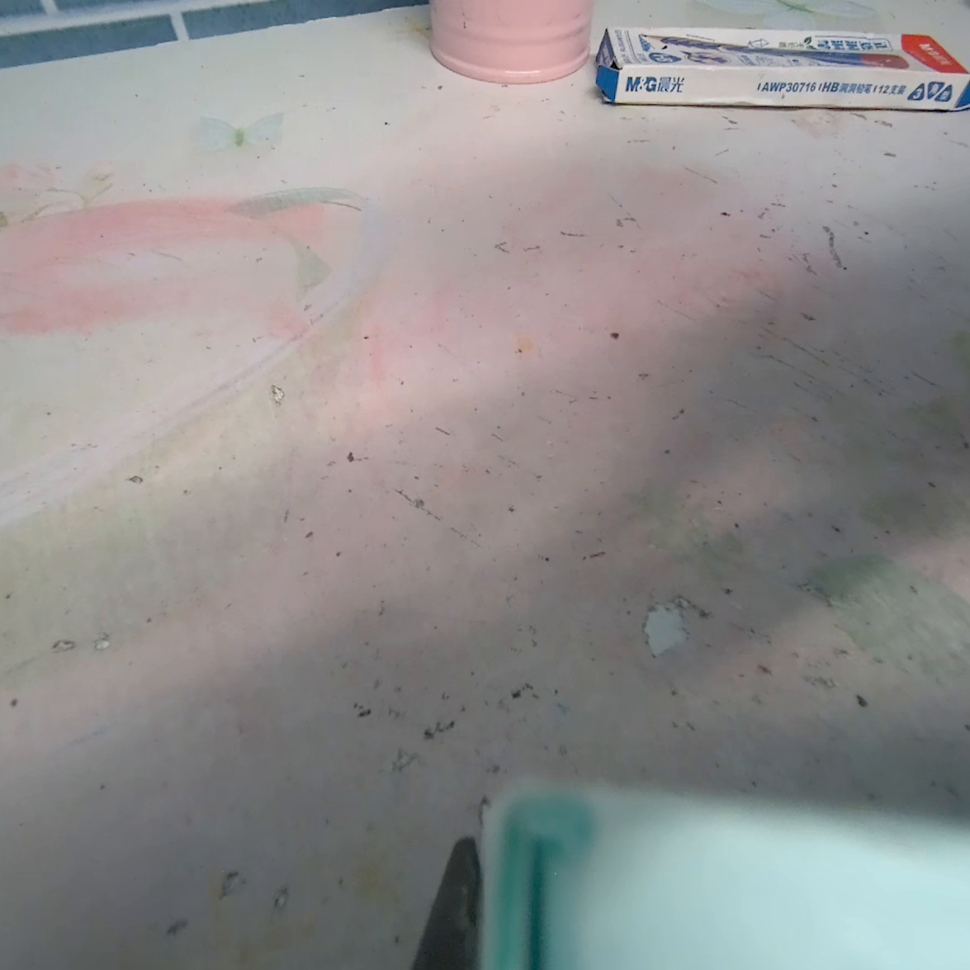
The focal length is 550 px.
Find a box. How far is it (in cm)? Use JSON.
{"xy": [728, 67], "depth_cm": 28.3}
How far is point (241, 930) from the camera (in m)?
0.109
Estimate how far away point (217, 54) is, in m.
0.315
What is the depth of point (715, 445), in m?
0.175
